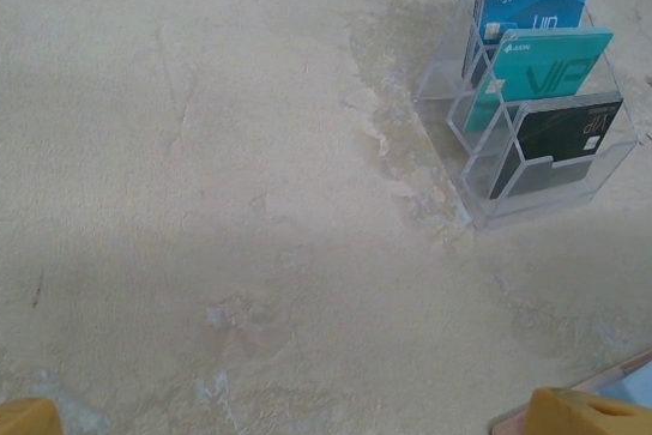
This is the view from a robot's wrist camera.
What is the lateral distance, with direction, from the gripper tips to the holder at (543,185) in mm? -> 149 mm to the right
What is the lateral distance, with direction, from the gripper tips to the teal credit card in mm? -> 142 mm to the right
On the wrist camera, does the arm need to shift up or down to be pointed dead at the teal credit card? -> Up
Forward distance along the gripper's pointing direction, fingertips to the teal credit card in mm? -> ~213 mm
